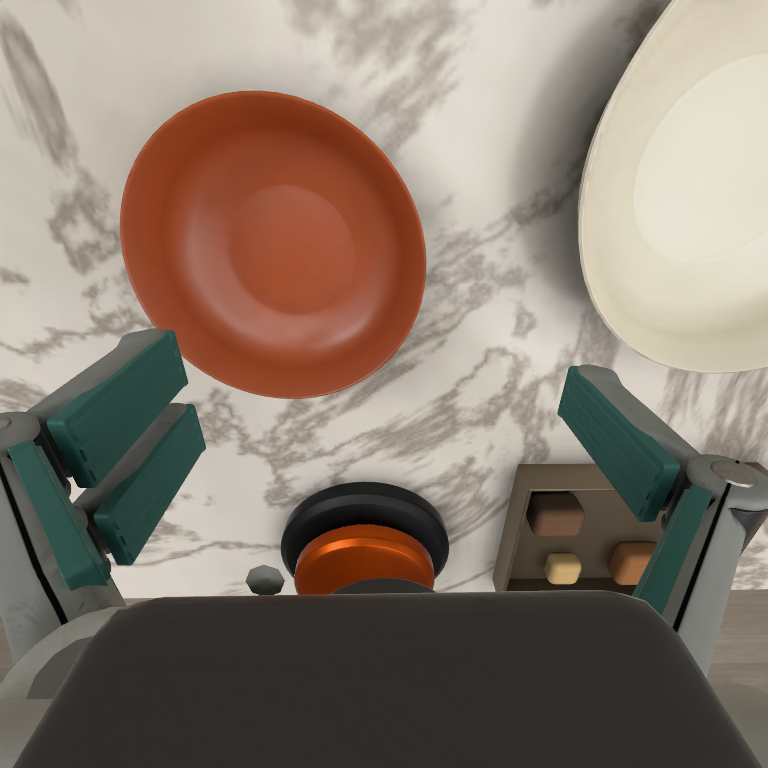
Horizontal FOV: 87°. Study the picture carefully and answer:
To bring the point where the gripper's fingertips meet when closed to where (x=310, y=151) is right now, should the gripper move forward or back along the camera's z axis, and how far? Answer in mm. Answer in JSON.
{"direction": "forward", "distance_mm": 114}

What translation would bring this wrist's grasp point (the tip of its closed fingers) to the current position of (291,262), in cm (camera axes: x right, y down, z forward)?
(-6.4, -8.9, 15.7)

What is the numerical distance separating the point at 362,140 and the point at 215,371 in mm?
173

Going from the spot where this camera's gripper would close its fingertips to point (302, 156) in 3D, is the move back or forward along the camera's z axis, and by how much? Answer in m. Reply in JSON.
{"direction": "forward", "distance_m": 0.117}

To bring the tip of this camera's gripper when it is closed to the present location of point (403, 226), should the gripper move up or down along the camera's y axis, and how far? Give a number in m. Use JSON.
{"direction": "up", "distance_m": 0.100}

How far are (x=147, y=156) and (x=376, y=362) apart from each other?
0.567 ft

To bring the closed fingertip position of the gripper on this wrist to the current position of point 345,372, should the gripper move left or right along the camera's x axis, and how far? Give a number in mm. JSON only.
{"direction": "left", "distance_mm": 26}

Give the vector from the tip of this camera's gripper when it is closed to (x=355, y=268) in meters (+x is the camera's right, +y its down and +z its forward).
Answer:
(-0.019, -0.085, 0.159)

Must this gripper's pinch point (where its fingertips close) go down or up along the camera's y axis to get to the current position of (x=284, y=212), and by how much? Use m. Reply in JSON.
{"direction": "up", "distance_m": 0.118}

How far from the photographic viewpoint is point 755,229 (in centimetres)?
28.4

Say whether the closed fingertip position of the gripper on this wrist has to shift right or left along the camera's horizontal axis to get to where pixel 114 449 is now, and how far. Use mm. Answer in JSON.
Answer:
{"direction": "left", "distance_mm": 60}

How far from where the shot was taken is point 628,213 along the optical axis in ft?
0.904

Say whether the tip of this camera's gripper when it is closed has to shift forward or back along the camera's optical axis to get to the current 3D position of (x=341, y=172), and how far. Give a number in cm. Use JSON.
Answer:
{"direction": "forward", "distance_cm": 12.1}

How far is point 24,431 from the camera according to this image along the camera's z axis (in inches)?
2.98

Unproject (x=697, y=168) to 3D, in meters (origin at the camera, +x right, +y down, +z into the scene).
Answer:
(0.204, -0.140, 0.264)

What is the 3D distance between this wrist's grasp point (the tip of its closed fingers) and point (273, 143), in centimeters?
19.5

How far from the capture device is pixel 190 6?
0.739 ft

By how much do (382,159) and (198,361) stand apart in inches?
6.85

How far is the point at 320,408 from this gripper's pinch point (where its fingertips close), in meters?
0.235

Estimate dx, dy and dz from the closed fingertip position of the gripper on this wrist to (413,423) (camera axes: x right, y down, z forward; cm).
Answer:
(2.9, 3.4, 23.8)
